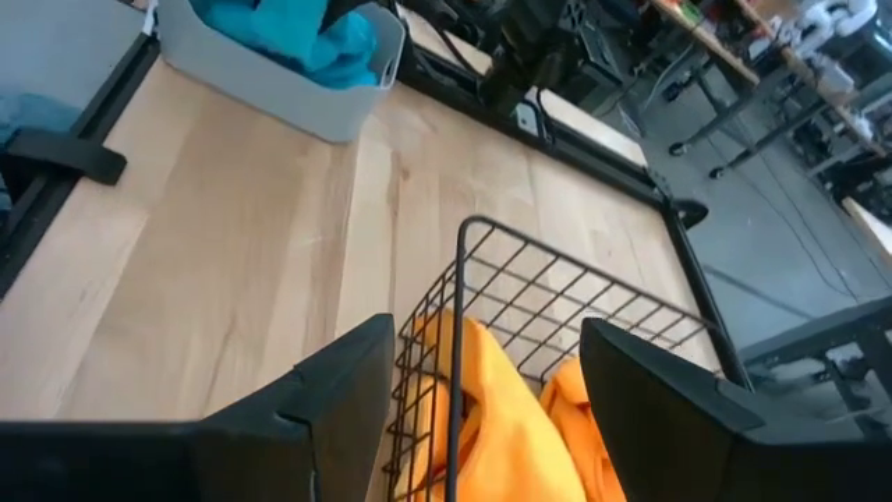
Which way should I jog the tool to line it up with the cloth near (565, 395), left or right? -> Right
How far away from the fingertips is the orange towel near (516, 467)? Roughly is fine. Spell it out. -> One hundred seventy-seven millimetres
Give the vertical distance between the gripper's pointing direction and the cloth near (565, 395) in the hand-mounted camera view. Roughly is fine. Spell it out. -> Down: one hundred sixty-one millimetres
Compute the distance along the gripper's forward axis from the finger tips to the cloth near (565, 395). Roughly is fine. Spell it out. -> One hundred eighty-one millimetres
